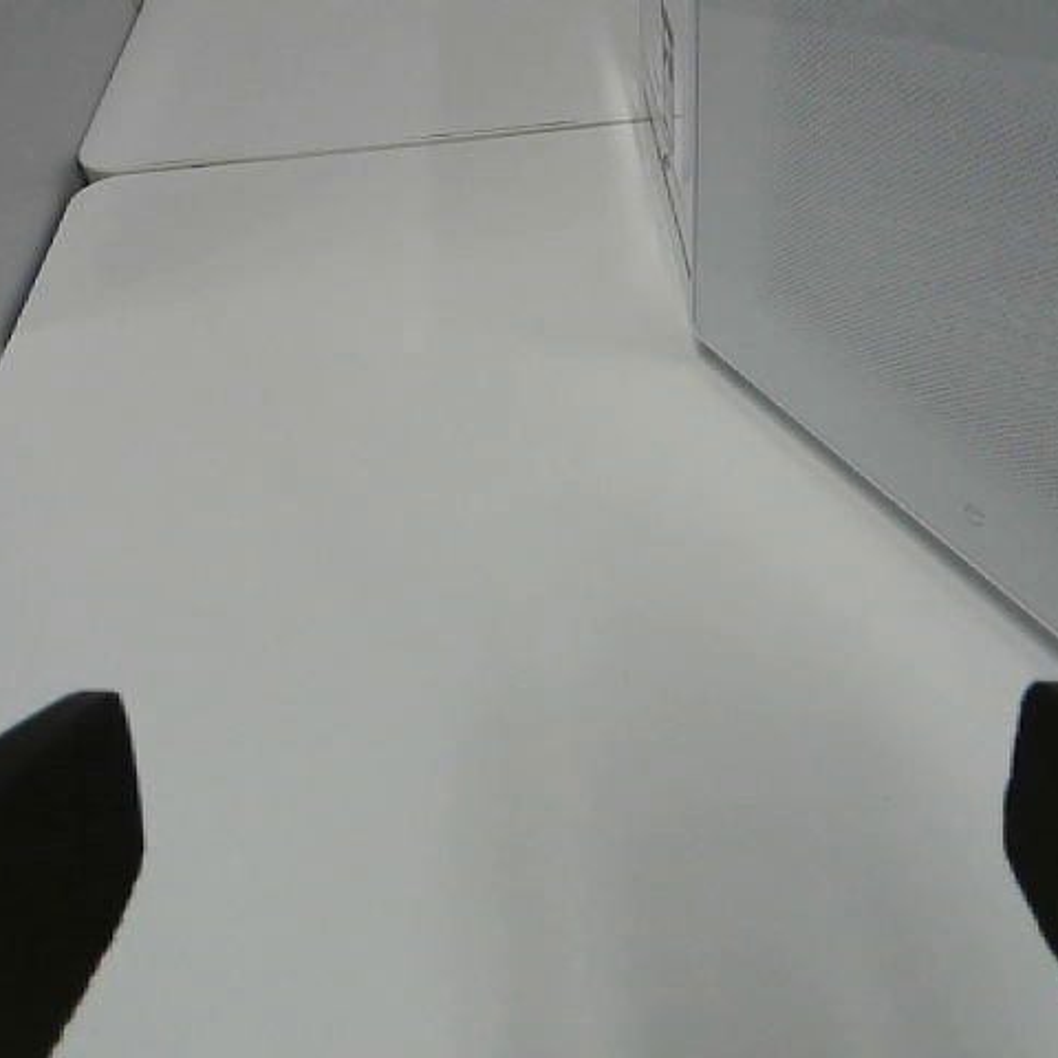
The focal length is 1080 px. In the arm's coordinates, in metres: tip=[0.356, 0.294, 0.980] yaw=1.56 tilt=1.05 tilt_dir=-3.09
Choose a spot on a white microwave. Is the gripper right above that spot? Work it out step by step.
White microwave: at (984, 225)
Where the gripper would land: below the image
Gap right in the image: about 0.118 m
Gap up in the image: about 0.225 m
Image right, in the arm's axes = (cos(yaw), sin(yaw)) = (cos(1.56), sin(1.56)) = (0.011, 1.000)
Image up, in the arm's axes = (-sin(yaw), cos(yaw)) = (-1.000, 0.011)
Move = gap right * image right + gap up * image up = 0.118 * (0.011, 1.000) + 0.225 * (-1.000, 0.011) = (-0.224, 0.120) m
Target = tip + move = (0.356, 0.294) + (-0.224, 0.120) = (0.132, 0.414) m
Length of the move = sqrt((-0.224)^2 + 0.120^2) = 0.254 m
Lined up (within 0.02 m)? 0.254 >= 0.02, so no
